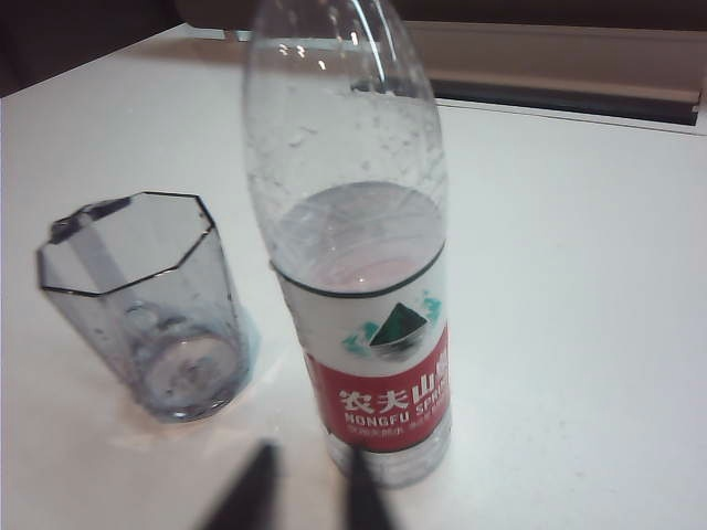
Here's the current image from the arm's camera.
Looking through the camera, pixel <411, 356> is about 173 millimeters away.
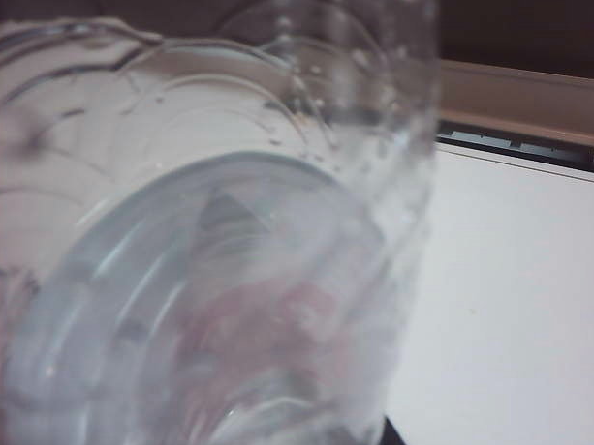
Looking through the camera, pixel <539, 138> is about 460 millimeters away.
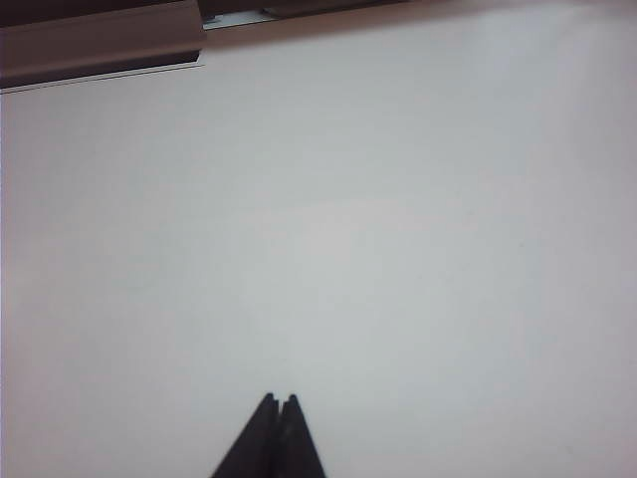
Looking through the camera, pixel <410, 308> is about 251 millimeters away.
